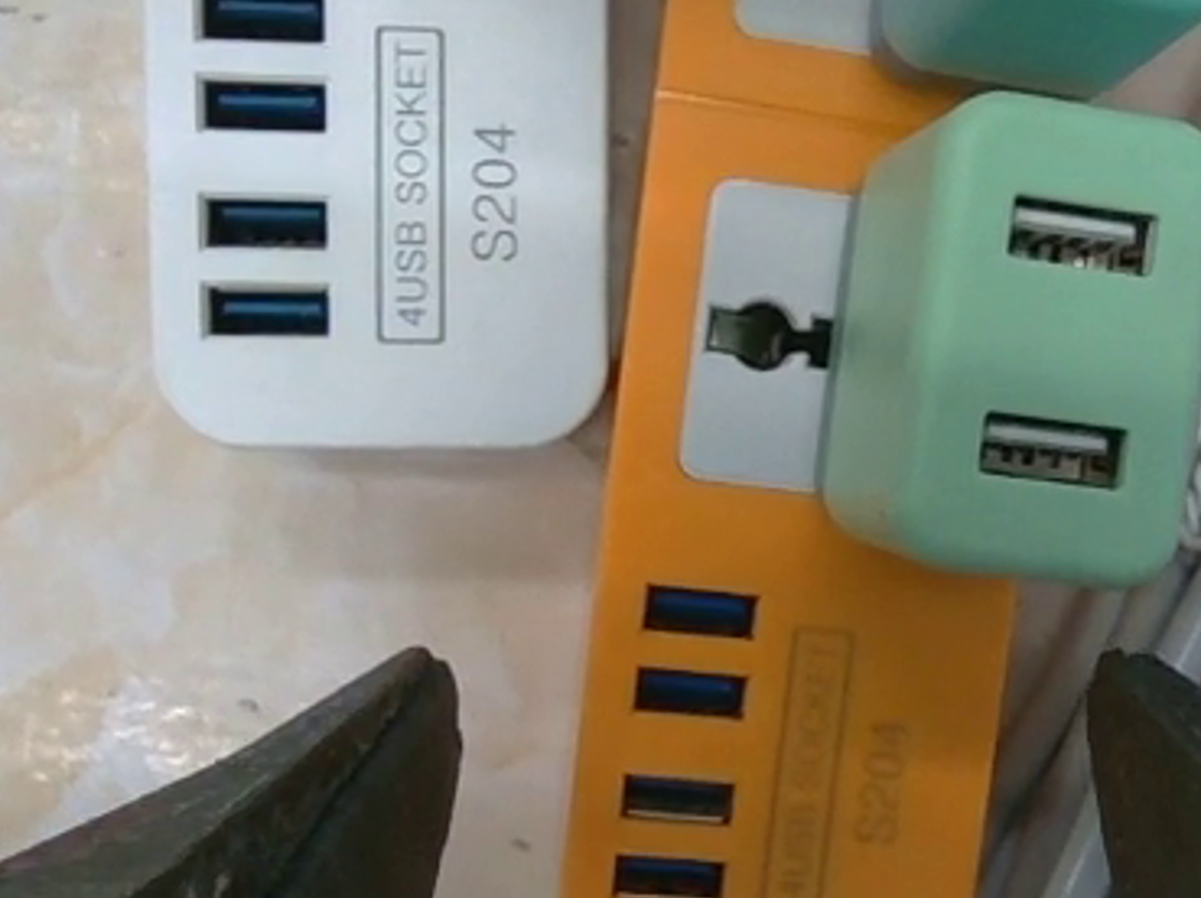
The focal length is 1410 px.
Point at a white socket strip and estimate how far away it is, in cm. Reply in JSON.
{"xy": [379, 154], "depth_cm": 15.0}
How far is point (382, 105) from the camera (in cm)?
15.0
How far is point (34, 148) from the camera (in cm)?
17.4
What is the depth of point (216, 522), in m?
0.180
